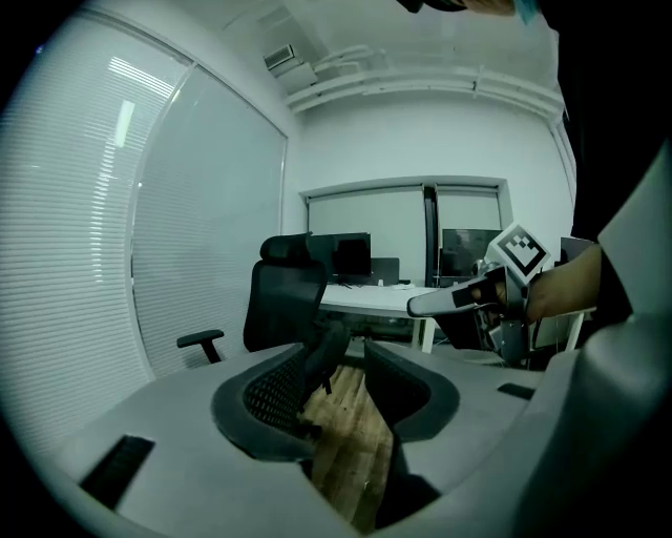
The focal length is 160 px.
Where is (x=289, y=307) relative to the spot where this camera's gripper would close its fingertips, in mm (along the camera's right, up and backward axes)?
(-234, -145, -644)

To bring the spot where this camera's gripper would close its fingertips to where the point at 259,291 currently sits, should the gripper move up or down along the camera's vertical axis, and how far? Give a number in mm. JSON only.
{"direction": "down", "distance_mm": 87}

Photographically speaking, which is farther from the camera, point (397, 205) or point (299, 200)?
point (299, 200)

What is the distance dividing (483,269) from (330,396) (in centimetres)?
140.6

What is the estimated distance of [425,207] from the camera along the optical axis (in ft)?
5.109

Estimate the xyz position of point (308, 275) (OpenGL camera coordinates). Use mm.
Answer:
(-131, -42, -758)

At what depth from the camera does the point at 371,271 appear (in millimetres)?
1375

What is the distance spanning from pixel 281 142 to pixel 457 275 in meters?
2.175

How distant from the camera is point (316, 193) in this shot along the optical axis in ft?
6.018

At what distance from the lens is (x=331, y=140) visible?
1.633 m

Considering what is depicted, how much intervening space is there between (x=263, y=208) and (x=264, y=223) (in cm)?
13.4

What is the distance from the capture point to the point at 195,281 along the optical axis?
790 mm

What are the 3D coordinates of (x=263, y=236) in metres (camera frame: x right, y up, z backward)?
(-0.646, 0.271, -1.341)

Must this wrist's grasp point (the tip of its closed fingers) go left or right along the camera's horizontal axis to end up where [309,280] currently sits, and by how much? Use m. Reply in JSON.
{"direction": "left", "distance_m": 0.132}

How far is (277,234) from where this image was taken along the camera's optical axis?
1.530 metres

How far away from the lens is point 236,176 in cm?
101.8

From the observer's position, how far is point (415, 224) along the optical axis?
156.5 centimetres

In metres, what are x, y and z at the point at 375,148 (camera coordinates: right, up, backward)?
(0.436, 1.292, -1.473)

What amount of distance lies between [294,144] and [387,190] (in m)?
1.270

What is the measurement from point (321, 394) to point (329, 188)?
2038 mm

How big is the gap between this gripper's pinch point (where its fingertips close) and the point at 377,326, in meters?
2.202

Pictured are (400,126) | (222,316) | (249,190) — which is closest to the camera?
(222,316)

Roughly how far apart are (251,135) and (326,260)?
134.5 cm

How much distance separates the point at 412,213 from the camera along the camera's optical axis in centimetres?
156.5

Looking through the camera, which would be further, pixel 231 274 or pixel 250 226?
pixel 250 226

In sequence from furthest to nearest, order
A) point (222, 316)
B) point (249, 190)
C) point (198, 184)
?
1. point (249, 190)
2. point (222, 316)
3. point (198, 184)

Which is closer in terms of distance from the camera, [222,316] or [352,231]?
[222,316]
